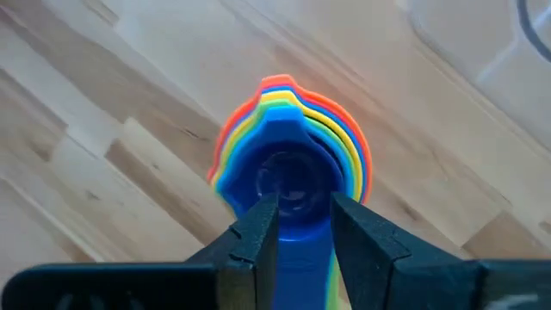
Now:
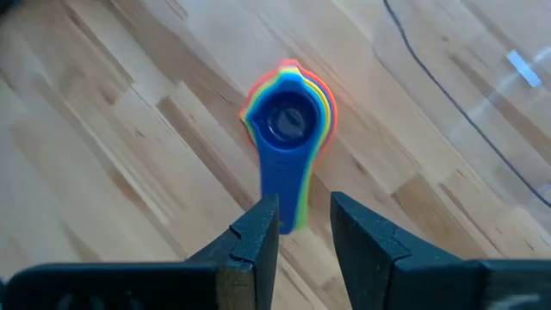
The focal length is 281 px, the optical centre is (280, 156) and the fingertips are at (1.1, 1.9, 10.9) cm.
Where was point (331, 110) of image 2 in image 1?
[360, 157]
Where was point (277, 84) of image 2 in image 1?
[260, 129]
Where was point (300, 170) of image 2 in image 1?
[323, 269]
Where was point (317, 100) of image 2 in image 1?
[333, 145]
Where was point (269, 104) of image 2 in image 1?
[252, 162]
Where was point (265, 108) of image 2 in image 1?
[246, 169]
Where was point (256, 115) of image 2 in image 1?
[231, 185]
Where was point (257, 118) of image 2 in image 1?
[235, 188]
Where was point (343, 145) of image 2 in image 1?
[381, 183]
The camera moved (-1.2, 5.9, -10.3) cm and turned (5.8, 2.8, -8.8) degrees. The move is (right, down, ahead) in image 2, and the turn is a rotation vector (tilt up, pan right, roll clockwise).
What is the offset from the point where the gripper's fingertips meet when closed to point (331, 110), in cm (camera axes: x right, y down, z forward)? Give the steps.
Same point in image 1: (360, 157)
Lens distortion: small
With the camera's turn undone = (360, 157) rotated by (-5.8, -2.8, 8.8) degrees = (343, 196)
Shift in y = 196 − 110 = 86 px
Pixels from centre = 196 − 156 = 40 px
Depth = (focal length × move down − pixels from centre × move ahead) / shift = (281 × 5.9 − 40 × (-10.3)) / 86 = (1657.9 − (-412)) / 86 = 2069.9 / 86 = 24.1 cm
Right of the camera = (x − centre x) × depth / focal length = (331 − 280) × 24.1 / 281 = 4.4 cm
Down from the camera = (y − centre y) × depth / focal length = (110 − 156) × 24.1 / 281 = -3.9 cm
From the fingertips = (right, down, depth) − fingertips = (4.4, -3.9, 24.1) − (1.1, 1.9, 10.9) = (3.3, -5.8, 13.2) cm
Between the fingers? no
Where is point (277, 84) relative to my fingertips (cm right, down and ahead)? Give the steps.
Same point in image 1: (260, 129)
Lens distortion: small
With the camera's turn undone = (260, 129) rotated by (-5.8, -2.8, 8.8) degrees = (249, 154)
Shift in y = 154 − 84 = 70 px
Pixels from centre = 154 − 156 = -2 px
Depth = (focal length × move down − pixels from centre × move ahead) / shift = (281 × 5.9 − (-2) × (-10.3)) / 70 = (1657.9 − 20.6) / 70 = 1637.3 / 70 = 23.4 cm
Right of the camera = (x − centre x) × depth / focal length = (277 − 280) × 23.4 / 281 = -0.2 cm
Down from the camera = (y − centre y) × depth / focal length = (84 − 156) × 23.4 / 281 = -6.0 cm
From the fingertips = (right, down, depth) − fingertips = (-0.2, -6.0, 23.4) − (1.1, 1.9, 10.9) = (-1.3, -7.9, 12.5) cm
Between the fingers? no
